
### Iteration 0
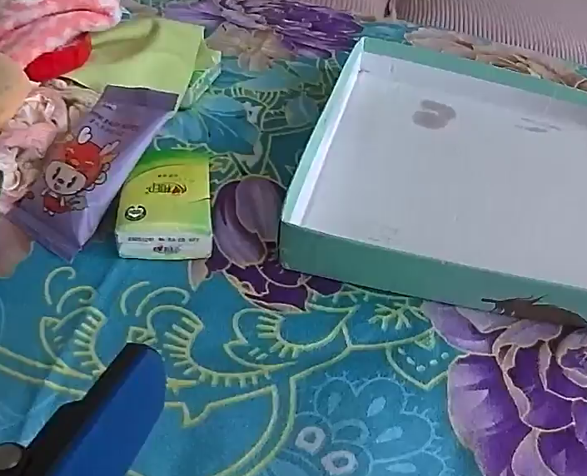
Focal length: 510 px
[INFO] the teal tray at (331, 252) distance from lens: 23.6 cm

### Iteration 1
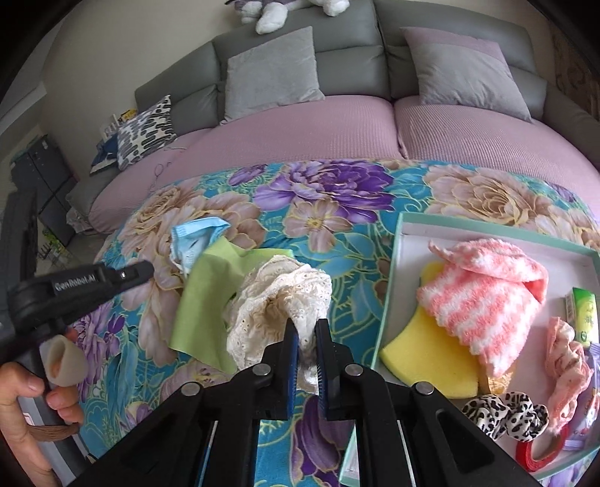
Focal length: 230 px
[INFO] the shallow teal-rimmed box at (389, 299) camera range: 16.9 cm

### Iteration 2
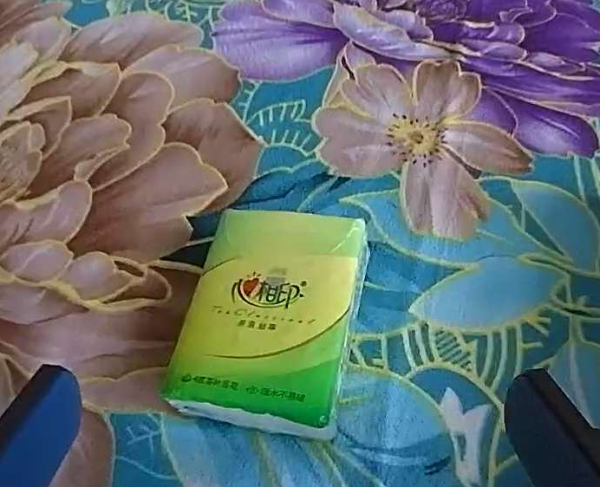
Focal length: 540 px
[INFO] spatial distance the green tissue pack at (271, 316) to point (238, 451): 4.2 cm
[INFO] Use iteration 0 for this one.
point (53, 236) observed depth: 24.5 cm

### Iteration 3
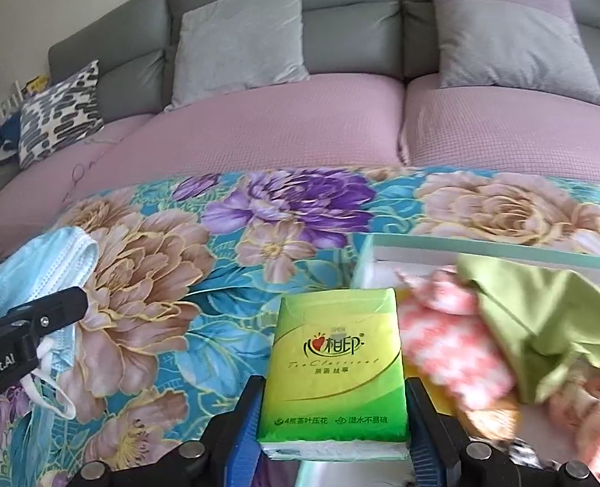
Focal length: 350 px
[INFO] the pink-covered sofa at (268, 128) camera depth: 59.6 cm
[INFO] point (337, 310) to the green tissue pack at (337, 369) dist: 2.5 cm
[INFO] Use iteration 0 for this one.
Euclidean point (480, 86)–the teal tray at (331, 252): 24.1 cm
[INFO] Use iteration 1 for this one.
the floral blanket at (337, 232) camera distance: 25.5 cm
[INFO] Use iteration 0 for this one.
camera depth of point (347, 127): 34.6 cm
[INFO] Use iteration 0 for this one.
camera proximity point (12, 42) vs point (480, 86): Point (12, 42)
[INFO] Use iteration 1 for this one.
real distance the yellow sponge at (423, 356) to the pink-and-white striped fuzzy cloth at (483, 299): 5.8 cm
